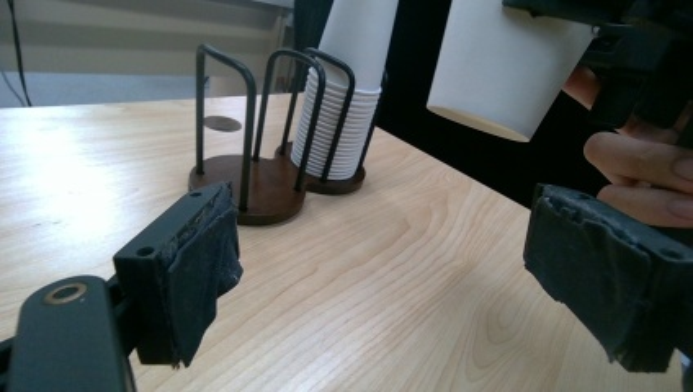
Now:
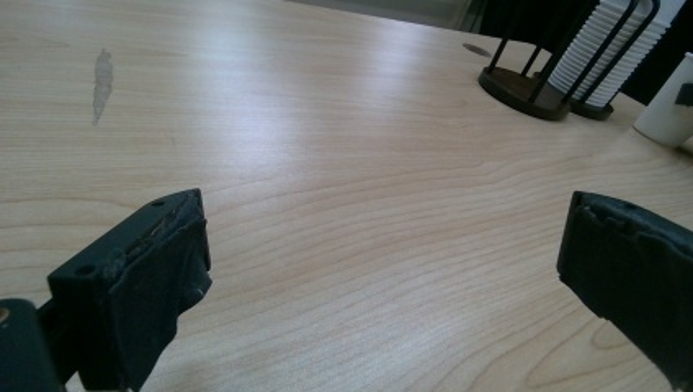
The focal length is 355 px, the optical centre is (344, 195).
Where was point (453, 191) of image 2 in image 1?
out of view
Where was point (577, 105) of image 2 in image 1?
[319, 185]
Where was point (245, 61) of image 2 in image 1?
out of view
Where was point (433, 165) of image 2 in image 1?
out of view
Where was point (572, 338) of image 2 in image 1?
out of view
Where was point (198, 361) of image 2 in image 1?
out of view
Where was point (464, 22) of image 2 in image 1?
hidden
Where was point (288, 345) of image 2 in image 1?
out of view
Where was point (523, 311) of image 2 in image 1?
out of view
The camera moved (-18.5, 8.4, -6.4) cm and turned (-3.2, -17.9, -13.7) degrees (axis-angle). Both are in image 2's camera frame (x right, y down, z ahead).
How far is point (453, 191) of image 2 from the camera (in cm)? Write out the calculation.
Match in image 1: out of view, so can't triangulate
Depth ≈ 22.4 cm
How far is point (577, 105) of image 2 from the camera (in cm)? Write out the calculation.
Match in image 1: (319, 185)
Lens distortion: small
Corrected for the turn = (319, 185) rotated by (3.2, 17.9, 13.7) degrees = (436, 172)
Disparity in x = 436 - 577 = -141 px
Pixels from centre = 436 - 344 = 92 px
Depth = (focal length · move right - pixels from centre · move ahead) / disparity = (355 · (-18.5) - 92 · (-6.4)) / (-141) = (-6567.5 - (-588.8)) / (-141) = -5978.7 / (-141) = 42.4 cm
